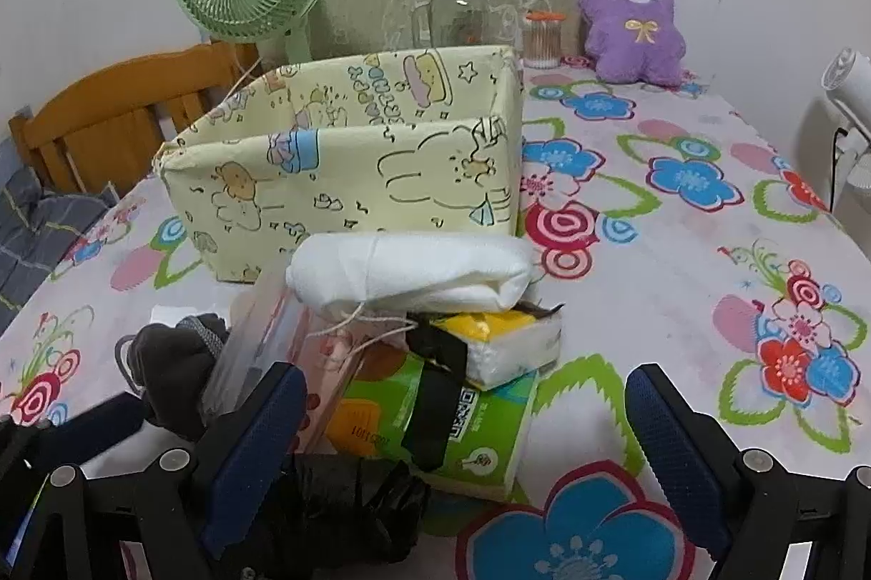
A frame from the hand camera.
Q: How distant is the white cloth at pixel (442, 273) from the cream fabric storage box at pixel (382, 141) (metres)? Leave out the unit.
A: 0.073
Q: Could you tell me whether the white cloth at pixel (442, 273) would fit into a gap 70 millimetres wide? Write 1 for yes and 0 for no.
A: 1
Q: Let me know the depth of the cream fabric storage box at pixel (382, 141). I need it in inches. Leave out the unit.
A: 7.3
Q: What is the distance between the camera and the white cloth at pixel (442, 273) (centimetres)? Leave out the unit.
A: 14.5
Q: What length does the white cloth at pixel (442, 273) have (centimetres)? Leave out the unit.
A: 8.7
